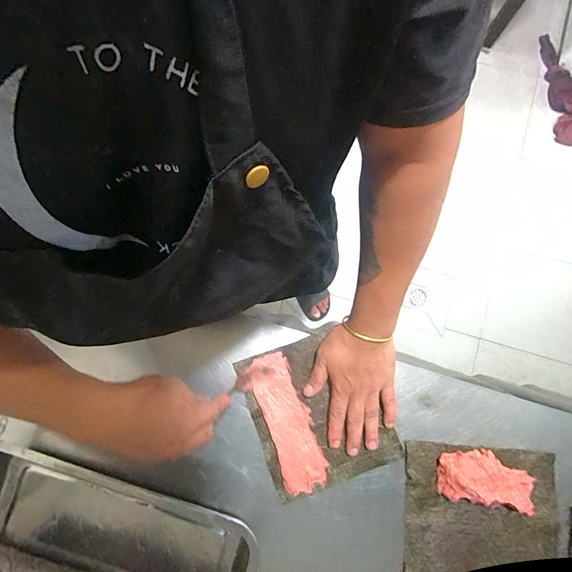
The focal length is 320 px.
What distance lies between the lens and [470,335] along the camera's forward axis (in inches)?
49.34

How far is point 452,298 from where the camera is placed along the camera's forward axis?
1.300m

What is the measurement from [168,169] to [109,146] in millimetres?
29

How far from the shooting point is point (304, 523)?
44.2 cm

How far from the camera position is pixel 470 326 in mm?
1266

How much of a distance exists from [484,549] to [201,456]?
1.308 feet

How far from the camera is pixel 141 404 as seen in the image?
0.332 m

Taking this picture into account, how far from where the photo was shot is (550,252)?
132.5 cm

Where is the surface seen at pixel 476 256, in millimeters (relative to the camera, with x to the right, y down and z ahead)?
(799, -123, 1346)

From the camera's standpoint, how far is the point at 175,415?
33.7cm

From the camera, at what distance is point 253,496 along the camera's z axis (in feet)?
1.465

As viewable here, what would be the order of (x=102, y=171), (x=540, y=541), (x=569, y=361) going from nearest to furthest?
(x=102, y=171), (x=540, y=541), (x=569, y=361)

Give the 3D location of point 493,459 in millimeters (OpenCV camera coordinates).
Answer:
(281, 235, 436)

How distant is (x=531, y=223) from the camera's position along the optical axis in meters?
1.385

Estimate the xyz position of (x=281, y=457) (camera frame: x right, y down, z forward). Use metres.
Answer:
(-0.006, 0.237, 0.443)

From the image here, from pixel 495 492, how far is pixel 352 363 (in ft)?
0.816

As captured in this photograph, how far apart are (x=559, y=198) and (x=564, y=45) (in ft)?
2.055

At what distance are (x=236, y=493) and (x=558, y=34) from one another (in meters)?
2.108

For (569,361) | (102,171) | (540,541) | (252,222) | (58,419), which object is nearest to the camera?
(102,171)

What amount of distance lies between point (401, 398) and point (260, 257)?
1.079 feet

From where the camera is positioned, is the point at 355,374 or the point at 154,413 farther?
the point at 355,374

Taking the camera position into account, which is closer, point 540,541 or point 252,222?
point 252,222

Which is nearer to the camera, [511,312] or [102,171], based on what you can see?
[102,171]
